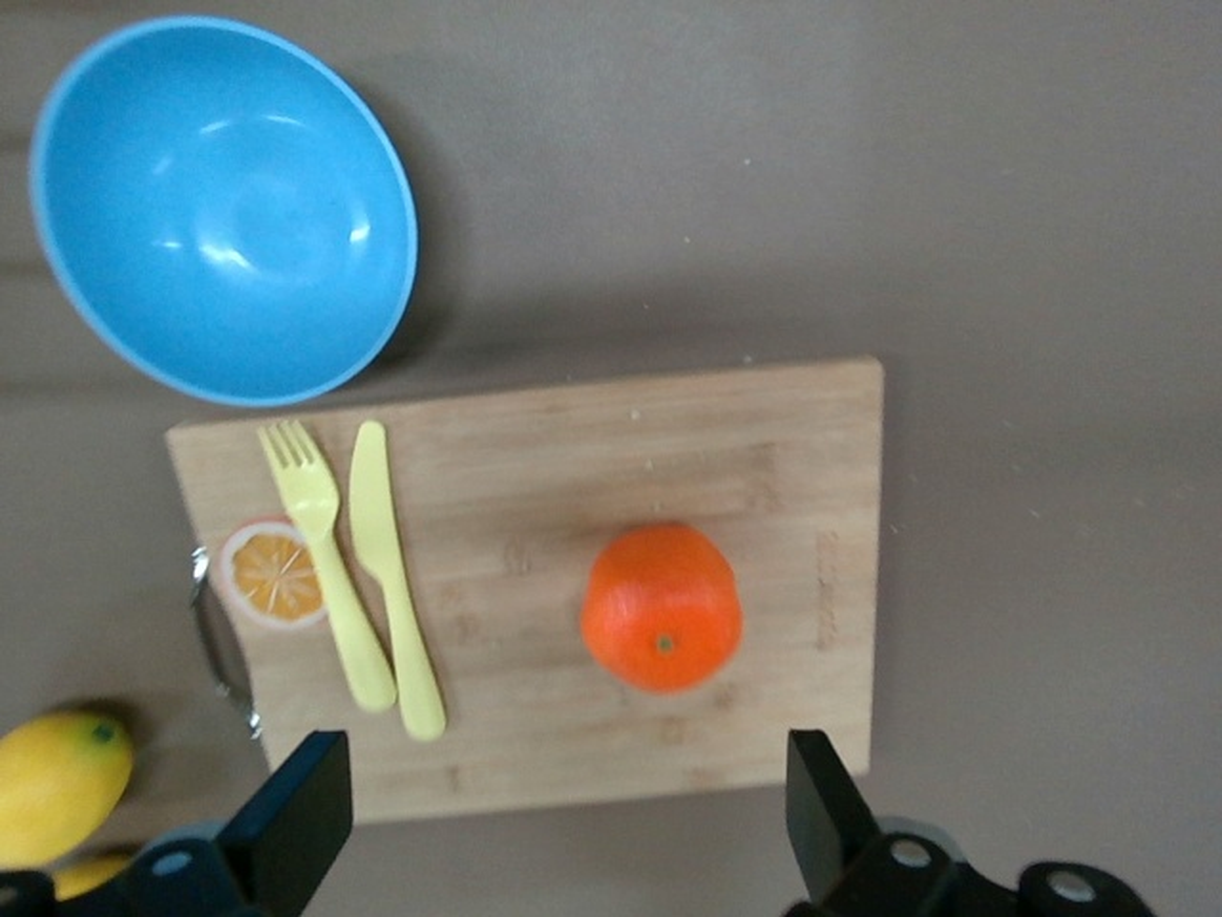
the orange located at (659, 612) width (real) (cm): 7
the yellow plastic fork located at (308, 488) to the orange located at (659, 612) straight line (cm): 17
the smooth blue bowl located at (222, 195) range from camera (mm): 298
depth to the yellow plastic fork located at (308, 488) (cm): 34
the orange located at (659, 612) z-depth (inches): 12
